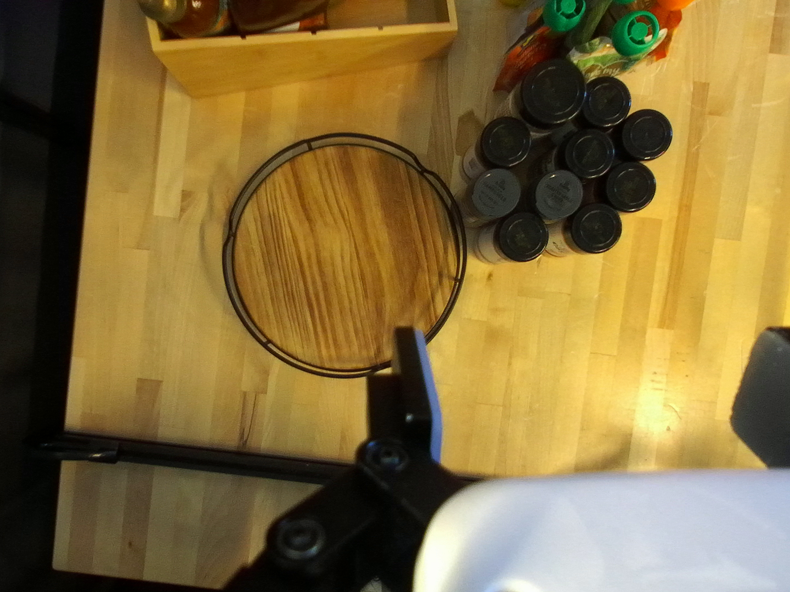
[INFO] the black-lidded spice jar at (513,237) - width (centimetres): 3.9
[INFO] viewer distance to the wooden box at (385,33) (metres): 0.519
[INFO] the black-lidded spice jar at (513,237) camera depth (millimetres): 499
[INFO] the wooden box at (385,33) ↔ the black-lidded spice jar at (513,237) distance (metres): 0.217
